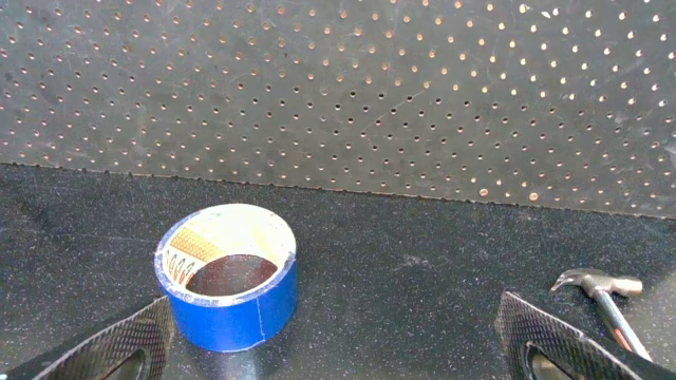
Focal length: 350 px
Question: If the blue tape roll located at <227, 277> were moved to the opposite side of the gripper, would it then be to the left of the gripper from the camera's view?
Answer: no

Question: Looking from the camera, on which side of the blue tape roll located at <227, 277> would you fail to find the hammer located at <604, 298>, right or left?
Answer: left

